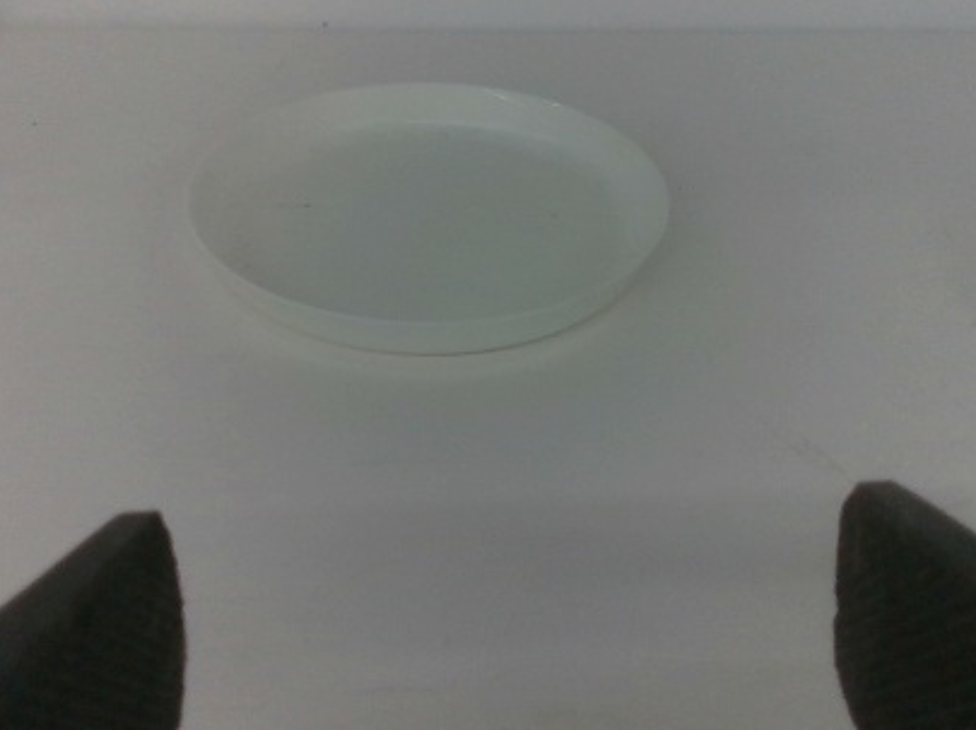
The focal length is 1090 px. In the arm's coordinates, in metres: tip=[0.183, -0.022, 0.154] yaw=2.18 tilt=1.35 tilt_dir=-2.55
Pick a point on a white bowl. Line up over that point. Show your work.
White bowl: pixel (430, 213)
Where the gripper would land: below the picture
Error right in the picture ≈ -0.014 m
Error up in the picture ≈ 0.303 m
Picture right, in the arm's axes = (cos(yaw), sin(yaw)) = (cos(2.18), sin(2.18)) = (-0.572, 0.820)
Picture up, in the arm's axes = (-sin(yaw), cos(yaw)) = (-0.820, -0.572)
Move = error right * picture right + error up * picture up = -0.014 * (-0.572, 0.820) + 0.303 * (-0.820, -0.572) = (-0.240, -0.185) m
Target = tip + move = (0.183, -0.022) + (-0.240, -0.185) = (-0.057, -0.207) m
Length of the move = sqrt((-0.240)^2 + (-0.185)^2) = 0.303 m
Already lined up (within 0.02 m)? 0.303 >= 0.02, so no
